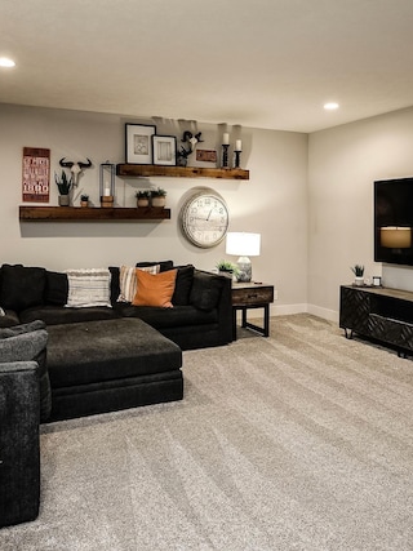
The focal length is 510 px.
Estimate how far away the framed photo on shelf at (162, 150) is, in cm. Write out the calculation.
Endpoints: (164, 135), (164, 165)
True size: about 35.9 cm
Size in the image = 165 - 135 = 30 px
Distance = focal length * true size / size in the image = 510 * 35.9 / 30 = 610.3 cm
